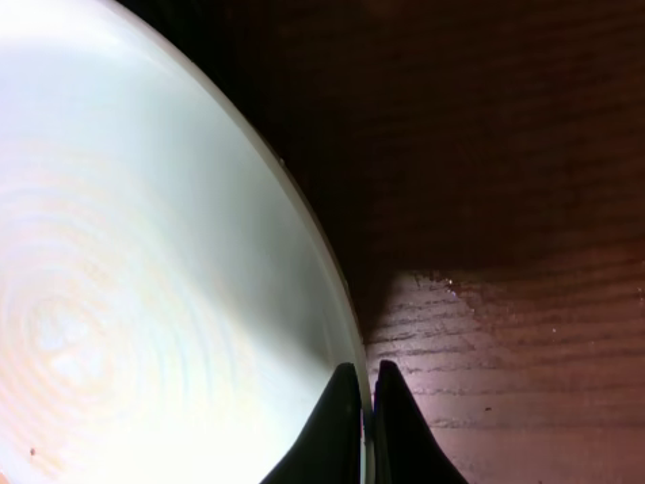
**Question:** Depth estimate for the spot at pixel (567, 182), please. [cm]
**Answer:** It's about 9.9 cm away.

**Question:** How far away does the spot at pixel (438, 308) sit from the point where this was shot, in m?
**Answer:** Roughly 0.114 m.

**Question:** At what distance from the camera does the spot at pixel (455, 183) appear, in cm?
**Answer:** Depth: 10.5 cm.

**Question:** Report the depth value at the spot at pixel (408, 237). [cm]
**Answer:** Its depth is about 11.1 cm.

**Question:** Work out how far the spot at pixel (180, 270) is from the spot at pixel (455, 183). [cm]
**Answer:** Estimated: 7.2 cm.

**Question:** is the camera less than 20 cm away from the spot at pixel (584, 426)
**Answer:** Yes

